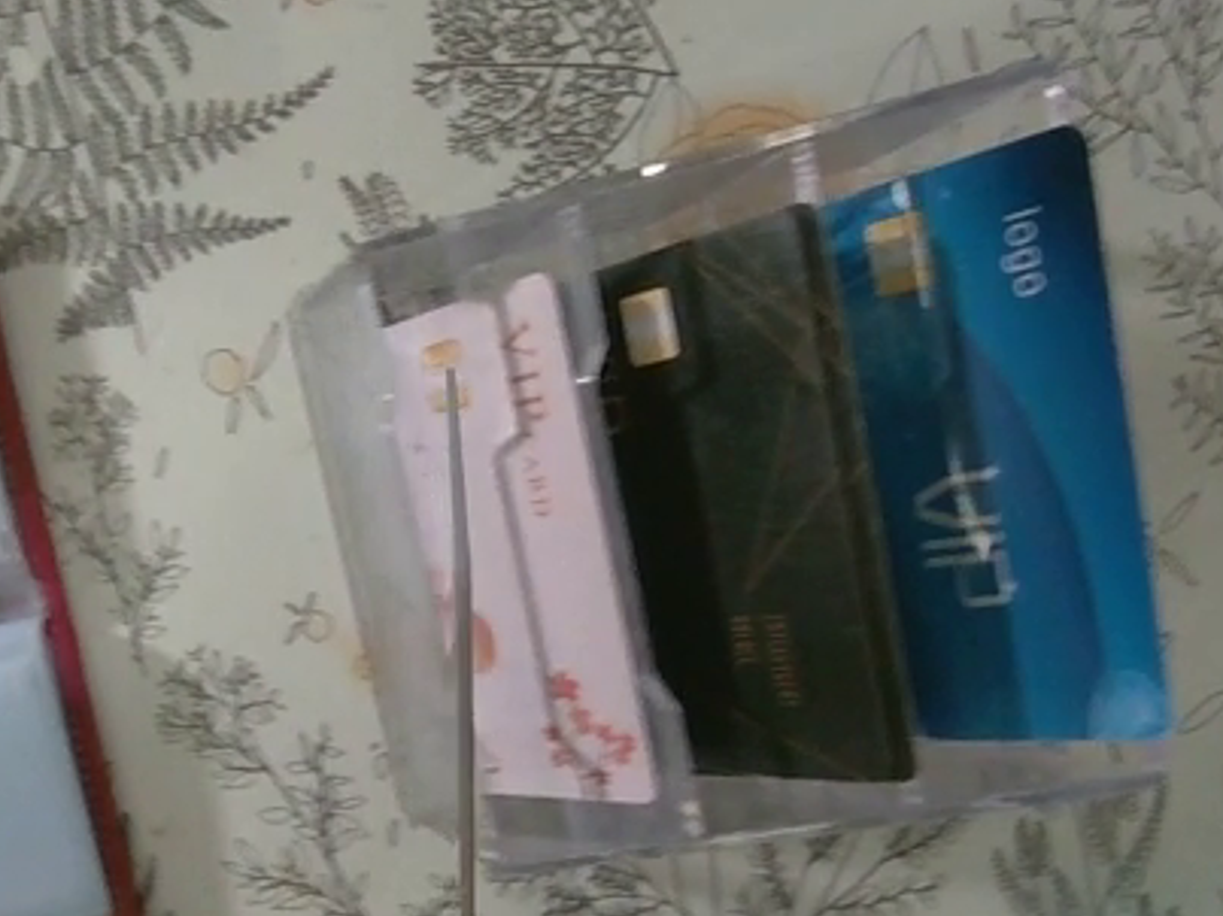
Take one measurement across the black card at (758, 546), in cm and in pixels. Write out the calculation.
True size ≈ 8.4 cm
Edge pixels: (697, 239), (805, 778)
Apparent size = √((805 - 697)² + (778 - 239)²) = 550 px
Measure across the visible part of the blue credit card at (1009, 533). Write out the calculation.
True size ≈ 8.4 cm
Edge pixels: (953, 163), (1041, 738)
Apparent size = √((1041 - 953)² + (738 - 163)²) = 582 px
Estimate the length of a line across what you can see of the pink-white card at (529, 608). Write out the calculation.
True size ≈ 8.5 cm
Edge pixels: (463, 303), (571, 798)
Apparent size = √((571 - 463)² + (798 - 303)²) = 507 px
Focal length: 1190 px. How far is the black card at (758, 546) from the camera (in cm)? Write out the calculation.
Distance = focal length · true size / apparent size = 1190 · 8.4 / 550 = 18.2 cm
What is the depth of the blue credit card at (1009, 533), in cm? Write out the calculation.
Distance = focal length · true size / apparent size = 1190 · 8.4 / 582 = 17.2 cm
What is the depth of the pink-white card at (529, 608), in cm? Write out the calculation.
Distance = focal length · true size / apparent size = 1190 · 8.5 / 507 = 20.0 cm
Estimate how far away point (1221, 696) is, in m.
0.230
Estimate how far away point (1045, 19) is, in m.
0.214
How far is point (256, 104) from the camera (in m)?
0.221
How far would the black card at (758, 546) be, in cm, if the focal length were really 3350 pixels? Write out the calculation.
Distance = focal length · true size / apparent size = 3350 · 8.4 / 550 = 51.2 cm
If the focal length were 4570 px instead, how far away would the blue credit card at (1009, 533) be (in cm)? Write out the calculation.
Distance = focal length · true size / apparent size = 4570 · 8.4 / 582 = 66.0 cm
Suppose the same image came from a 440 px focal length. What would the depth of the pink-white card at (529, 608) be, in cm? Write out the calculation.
Distance = focal length · true size / apparent size = 440 · 8.5 / 507 = 7.4 cm
